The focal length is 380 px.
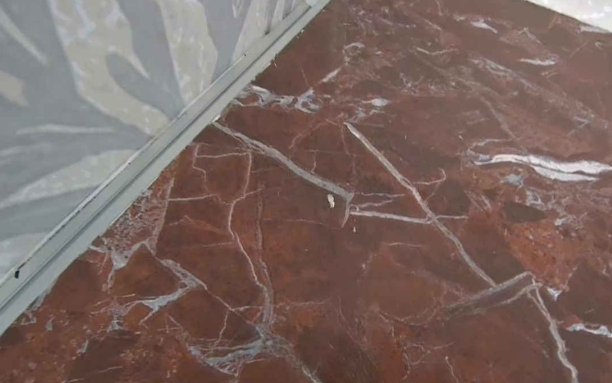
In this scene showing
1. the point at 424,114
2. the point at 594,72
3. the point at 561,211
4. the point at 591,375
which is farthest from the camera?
the point at 594,72

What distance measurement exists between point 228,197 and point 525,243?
0.180m

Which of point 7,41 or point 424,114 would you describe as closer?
point 7,41

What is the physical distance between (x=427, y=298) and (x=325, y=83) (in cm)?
17.0

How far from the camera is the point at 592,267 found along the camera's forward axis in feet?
0.666

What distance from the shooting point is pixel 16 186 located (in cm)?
25.8

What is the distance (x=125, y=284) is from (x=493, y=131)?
249mm

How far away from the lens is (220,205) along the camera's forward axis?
0.774 ft

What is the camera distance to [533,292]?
0.643 feet

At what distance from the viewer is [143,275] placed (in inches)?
8.33

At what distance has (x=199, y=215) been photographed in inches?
9.16

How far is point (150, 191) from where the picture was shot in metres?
0.243

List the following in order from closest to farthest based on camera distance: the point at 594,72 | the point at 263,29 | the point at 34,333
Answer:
the point at 34,333
the point at 594,72
the point at 263,29

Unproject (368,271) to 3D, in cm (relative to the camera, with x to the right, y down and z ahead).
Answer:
(3.5, 4.2, 20.8)

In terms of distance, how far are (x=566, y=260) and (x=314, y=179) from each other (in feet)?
0.523

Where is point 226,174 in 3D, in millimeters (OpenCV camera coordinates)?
(-47, -9, 249)

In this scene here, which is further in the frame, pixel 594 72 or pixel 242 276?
pixel 594 72

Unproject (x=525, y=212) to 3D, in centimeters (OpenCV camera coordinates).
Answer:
(13.9, 1.2, 22.6)

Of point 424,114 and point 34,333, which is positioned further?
point 424,114

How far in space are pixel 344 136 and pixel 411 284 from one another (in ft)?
0.355

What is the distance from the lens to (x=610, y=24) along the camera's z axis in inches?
14.22

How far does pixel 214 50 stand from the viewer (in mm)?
360

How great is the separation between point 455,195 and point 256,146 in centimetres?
13.1
